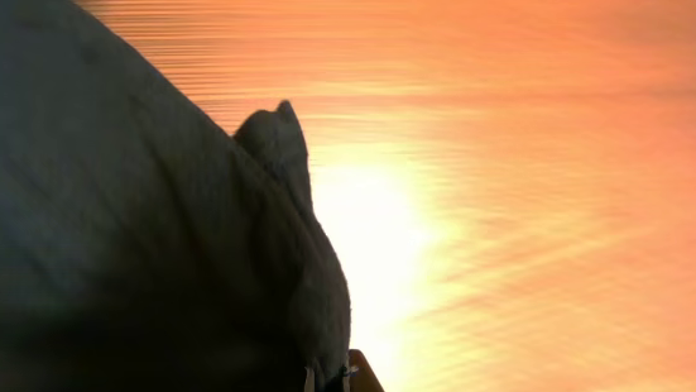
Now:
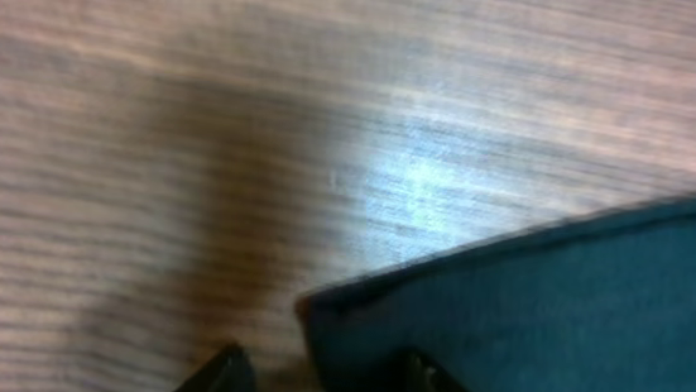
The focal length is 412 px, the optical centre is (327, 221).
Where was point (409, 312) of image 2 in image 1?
[294, 165]
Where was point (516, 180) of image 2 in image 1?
[321, 110]
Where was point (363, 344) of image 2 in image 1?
[280, 181]
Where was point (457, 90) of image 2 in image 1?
[290, 83]
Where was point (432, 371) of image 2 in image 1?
on the gripper
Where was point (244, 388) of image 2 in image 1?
on the gripper
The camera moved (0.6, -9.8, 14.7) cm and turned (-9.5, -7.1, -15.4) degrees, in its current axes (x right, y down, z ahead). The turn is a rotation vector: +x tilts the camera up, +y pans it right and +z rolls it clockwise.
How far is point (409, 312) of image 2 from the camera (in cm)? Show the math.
In image 1: (294, 165)
Lens distortion: small
With the camera's turn undone = (294, 165) rotated by (9.5, 7.1, 15.4) degrees = (370, 94)
Shift in y = 94 - 312 = -218 px
Pixels from centre = 94 - 221 = -127 px
Depth = (focal length * move down - pixels from centre * move ahead) / shift = (412 * (-9.8) - (-127) * 14.7) / (-218) = (-4037.6 - (-1866.9)) / (-218) = -2170.7 / (-218) = 10.0 cm
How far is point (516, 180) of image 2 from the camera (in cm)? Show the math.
In image 1: (321, 110)
Lens distortion: small
With the camera's turn undone = (321, 110) rotated by (9.5, 7.1, 15.4) degrees = (415, 41)
Shift in y = 41 - 180 = -139 px
Pixels from centre = 41 - 221 = -180 px
Depth = (focal length * move down - pixels from centre * move ahead) / shift = (412 * (-9.8) - (-180) * 14.7) / (-139) = (-4037.6 - (-2646)) / (-139) = -1391.6 / (-139) = 10.0 cm
